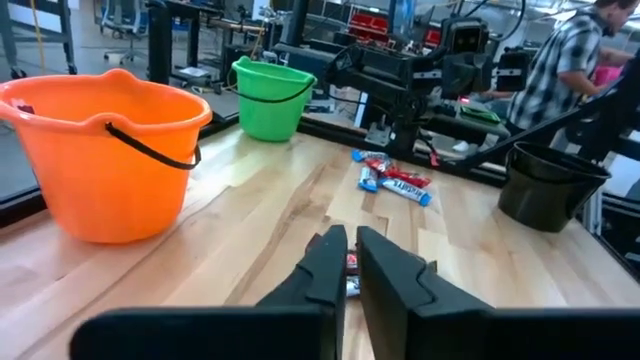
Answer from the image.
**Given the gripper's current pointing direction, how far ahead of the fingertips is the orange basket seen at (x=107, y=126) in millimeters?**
About 131 mm

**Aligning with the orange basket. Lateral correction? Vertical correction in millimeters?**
Left by 163 mm / up by 15 mm

